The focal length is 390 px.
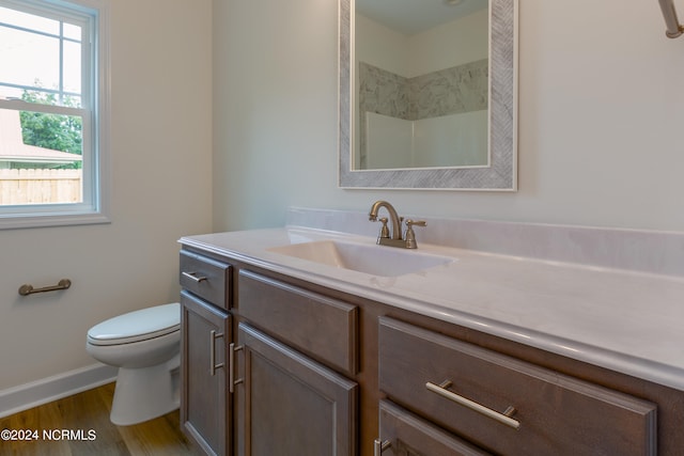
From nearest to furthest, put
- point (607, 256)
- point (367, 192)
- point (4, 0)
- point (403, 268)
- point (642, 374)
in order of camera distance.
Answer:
point (642, 374) → point (607, 256) → point (403, 268) → point (367, 192) → point (4, 0)

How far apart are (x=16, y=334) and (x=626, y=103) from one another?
264 cm

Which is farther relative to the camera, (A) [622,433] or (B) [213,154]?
(B) [213,154]

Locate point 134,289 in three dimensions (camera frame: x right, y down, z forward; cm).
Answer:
(-123, 37, 228)

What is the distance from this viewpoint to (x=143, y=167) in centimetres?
226

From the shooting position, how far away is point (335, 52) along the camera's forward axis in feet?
5.53

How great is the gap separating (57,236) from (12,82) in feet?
2.60

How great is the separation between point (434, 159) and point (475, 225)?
0.28 meters

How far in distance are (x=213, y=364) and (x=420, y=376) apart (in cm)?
87

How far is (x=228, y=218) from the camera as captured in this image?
7.93ft

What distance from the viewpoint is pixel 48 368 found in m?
2.00

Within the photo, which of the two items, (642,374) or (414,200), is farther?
(414,200)

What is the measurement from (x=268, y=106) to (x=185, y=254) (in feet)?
3.13

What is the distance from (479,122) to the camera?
1221 mm

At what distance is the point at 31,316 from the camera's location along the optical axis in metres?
1.95

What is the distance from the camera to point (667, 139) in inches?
35.4

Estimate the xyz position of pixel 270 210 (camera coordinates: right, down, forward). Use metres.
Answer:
(-0.38, -0.09, 2.07)

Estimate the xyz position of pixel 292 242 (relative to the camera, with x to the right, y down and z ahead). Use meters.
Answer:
(-0.18, 0.05, 1.40)

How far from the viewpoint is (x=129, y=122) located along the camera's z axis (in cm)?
219

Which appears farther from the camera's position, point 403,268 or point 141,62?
point 141,62

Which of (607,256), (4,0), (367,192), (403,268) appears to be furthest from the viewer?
(4,0)

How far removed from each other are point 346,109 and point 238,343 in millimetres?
1013

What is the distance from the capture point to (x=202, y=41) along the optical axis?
2455 millimetres
